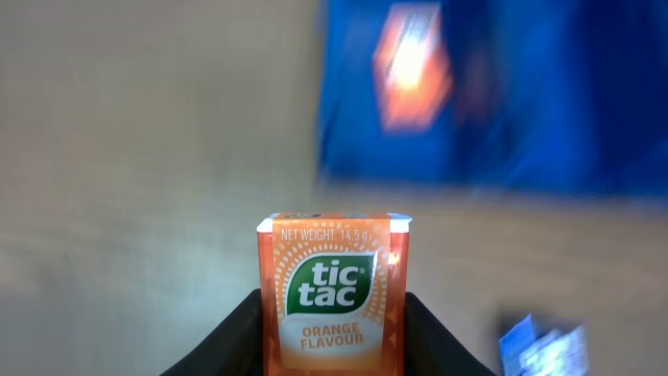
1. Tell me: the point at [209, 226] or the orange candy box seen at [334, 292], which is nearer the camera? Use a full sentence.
Comparing the point at [209, 226] with the orange candy box seen at [334, 292], the nearer to the camera is the orange candy box seen at [334, 292].
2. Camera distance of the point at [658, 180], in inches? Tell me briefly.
The point at [658, 180] sits 7.6 inches from the camera.
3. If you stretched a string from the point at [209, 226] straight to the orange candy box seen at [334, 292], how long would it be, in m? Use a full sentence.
The point at [209, 226] and the orange candy box seen at [334, 292] sit about 0.157 metres from each other.
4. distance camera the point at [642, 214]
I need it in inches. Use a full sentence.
From the lens, the point at [642, 214] is about 9.2 inches away.
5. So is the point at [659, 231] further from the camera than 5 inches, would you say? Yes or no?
Yes
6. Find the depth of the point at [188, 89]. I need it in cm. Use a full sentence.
Seen from the camera, the point at [188, 89] lies at a depth of 23.3 centimetres.
